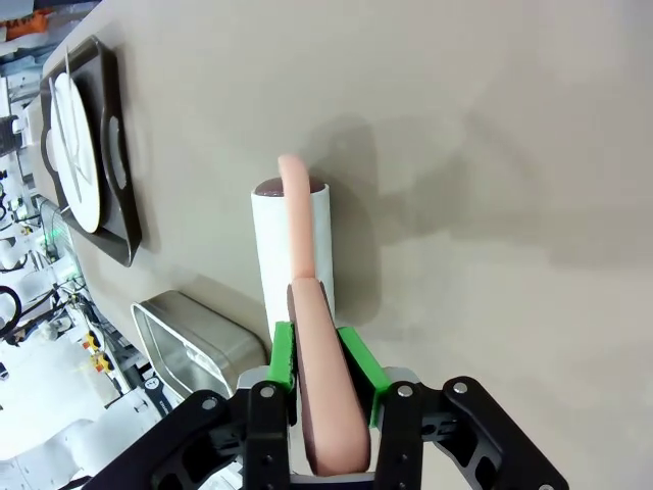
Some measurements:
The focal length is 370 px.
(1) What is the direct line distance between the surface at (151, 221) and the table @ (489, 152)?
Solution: about 14.3 in
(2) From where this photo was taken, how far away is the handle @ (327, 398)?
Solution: about 4.3 in
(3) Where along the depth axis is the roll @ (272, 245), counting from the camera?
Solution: about 7.5 in
